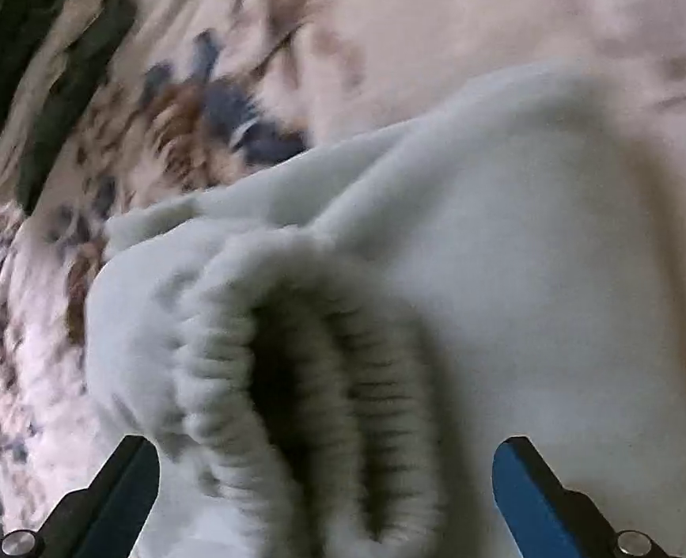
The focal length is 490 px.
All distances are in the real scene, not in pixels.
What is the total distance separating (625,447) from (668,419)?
0.015m

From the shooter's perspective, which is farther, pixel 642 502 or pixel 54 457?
pixel 54 457

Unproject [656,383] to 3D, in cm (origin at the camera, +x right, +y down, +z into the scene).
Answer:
(8.8, 2.7, 11.0)

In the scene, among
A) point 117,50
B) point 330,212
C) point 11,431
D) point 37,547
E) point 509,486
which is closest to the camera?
point 37,547

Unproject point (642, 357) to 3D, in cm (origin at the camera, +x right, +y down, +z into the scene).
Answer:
(8.3, 2.0, 11.2)

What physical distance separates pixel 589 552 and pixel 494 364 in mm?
70

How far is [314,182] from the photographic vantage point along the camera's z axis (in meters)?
0.169

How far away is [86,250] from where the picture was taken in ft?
1.007

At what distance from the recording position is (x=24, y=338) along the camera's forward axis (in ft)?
1.345

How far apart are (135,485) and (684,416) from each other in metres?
0.144

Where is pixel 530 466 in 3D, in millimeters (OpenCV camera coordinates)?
(41, 40, 92)

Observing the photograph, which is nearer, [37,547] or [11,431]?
[37,547]

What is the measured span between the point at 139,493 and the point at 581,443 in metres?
0.114

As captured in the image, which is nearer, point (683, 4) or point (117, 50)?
point (683, 4)

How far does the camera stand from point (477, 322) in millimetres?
133

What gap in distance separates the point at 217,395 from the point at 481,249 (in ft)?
0.265

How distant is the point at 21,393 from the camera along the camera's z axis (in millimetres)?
428

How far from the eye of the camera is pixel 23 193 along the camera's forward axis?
38.8 cm

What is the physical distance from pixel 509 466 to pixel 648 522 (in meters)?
0.055

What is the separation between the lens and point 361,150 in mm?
160

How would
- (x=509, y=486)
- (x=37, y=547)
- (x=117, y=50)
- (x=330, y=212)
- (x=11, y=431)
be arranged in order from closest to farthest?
(x=37, y=547) → (x=509, y=486) → (x=330, y=212) → (x=117, y=50) → (x=11, y=431)

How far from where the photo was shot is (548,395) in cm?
12.2

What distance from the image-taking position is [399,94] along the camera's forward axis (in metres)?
0.167
